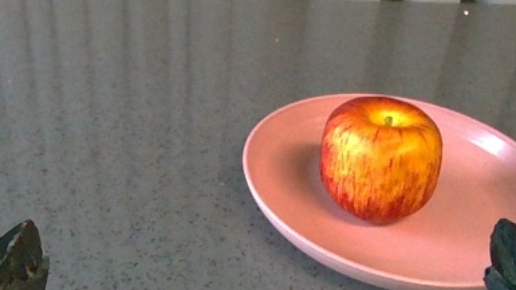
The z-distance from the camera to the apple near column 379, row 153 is 29.0 cm.
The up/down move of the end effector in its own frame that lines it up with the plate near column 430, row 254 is 15.3 cm down.
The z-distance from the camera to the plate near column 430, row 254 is 30.6 cm.
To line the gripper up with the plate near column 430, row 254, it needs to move 11.9 cm right.
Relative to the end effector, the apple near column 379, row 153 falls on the right.
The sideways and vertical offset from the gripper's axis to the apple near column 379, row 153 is 8.4 cm right and 9.4 cm down.
